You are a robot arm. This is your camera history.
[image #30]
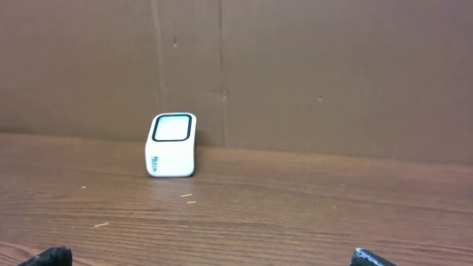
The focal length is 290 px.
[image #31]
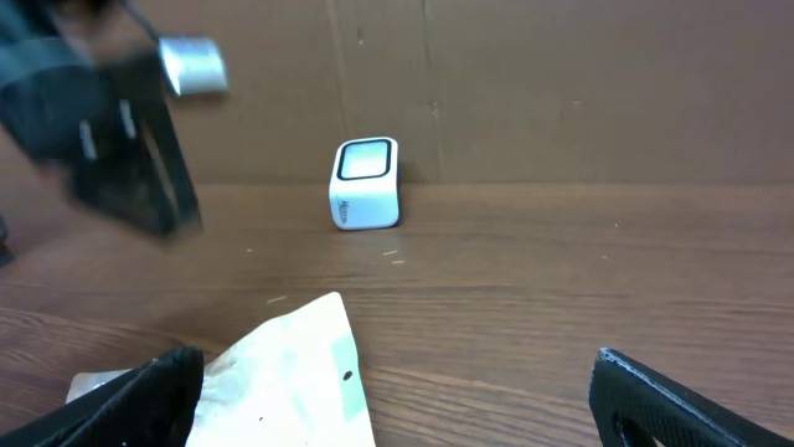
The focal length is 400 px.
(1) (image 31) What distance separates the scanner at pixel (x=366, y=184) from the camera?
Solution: About 0.518 m.
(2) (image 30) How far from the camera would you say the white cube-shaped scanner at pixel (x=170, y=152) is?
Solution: About 0.519 m.
